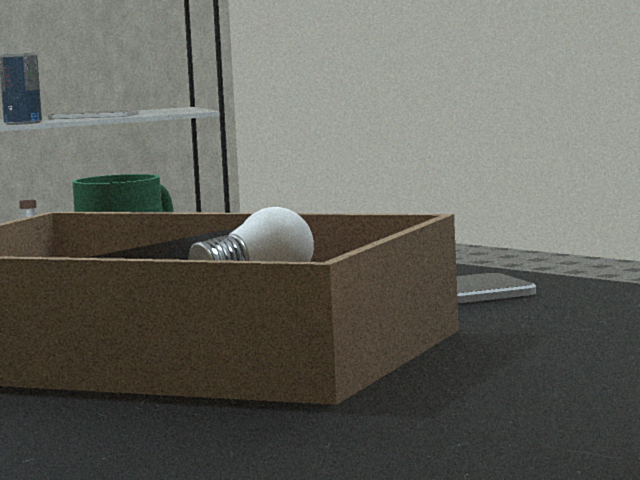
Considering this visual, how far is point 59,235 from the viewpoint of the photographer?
1.165m

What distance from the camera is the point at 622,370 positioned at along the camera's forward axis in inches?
36.57

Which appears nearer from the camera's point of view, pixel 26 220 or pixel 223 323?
pixel 223 323

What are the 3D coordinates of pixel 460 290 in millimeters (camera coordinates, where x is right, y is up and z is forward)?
(98, -35, 1162)

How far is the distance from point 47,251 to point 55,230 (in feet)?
0.054

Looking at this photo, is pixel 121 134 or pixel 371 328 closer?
pixel 371 328

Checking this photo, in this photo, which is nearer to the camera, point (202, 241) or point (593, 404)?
point (593, 404)

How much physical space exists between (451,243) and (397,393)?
173 millimetres

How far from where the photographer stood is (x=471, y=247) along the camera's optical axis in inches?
281.06

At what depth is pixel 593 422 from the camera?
0.819 meters

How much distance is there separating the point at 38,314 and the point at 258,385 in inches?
5.55

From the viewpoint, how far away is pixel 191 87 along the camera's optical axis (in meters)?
3.166

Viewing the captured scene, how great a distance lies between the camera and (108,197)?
132.5cm

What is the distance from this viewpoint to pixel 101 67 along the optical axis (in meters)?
5.505

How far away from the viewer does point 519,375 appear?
3.048 ft

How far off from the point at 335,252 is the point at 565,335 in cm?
15.9

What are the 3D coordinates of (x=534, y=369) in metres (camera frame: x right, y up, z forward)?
(0.121, -0.073, 0.942)
